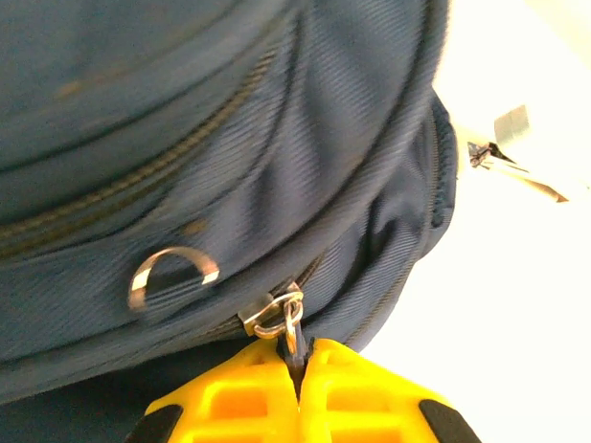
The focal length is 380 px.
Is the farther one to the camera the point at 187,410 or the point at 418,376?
the point at 418,376

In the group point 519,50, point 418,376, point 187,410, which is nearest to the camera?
point 187,410

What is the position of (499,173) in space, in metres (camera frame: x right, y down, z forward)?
(0.169, -0.040, 0.310)

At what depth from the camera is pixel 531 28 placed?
0.48 m

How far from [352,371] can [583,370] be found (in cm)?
29.9

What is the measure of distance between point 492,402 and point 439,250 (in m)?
0.10

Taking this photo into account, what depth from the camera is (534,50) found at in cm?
45.9

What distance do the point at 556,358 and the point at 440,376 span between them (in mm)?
111

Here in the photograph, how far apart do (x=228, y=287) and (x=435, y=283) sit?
20.8 cm

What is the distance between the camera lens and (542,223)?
32.3cm

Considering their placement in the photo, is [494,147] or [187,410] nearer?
[187,410]

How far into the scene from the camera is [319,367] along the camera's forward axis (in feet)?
0.25

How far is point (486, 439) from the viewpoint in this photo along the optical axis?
222 millimetres

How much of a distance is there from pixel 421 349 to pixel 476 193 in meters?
0.14

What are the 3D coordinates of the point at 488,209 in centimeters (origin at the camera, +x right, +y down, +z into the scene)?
(15.7, -1.0, 30.4)

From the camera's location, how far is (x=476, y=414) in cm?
22.6

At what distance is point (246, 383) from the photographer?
0.07 meters

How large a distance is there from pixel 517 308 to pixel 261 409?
0.882 ft

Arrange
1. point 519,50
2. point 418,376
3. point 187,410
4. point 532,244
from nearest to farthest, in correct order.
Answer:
point 187,410, point 418,376, point 532,244, point 519,50

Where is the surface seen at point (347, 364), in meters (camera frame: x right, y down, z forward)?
(0.011, 0.030, 0.078)

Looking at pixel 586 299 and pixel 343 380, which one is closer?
pixel 343 380

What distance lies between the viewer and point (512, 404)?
0.24 metres

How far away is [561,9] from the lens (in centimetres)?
50.6
